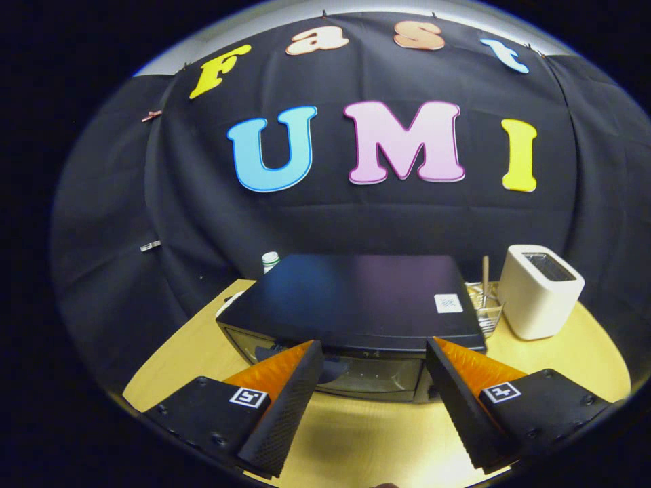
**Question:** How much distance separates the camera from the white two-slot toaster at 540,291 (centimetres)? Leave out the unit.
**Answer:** 24.0

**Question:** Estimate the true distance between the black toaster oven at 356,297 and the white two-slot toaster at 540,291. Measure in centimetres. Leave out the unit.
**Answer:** 32.7

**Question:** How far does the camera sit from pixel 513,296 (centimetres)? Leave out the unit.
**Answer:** 33.7

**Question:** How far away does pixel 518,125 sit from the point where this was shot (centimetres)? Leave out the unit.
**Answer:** 44.3

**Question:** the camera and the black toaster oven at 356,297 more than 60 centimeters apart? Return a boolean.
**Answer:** False

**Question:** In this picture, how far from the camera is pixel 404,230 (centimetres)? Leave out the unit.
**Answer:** 68.2

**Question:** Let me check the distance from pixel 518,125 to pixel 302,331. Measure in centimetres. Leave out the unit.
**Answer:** 93.2

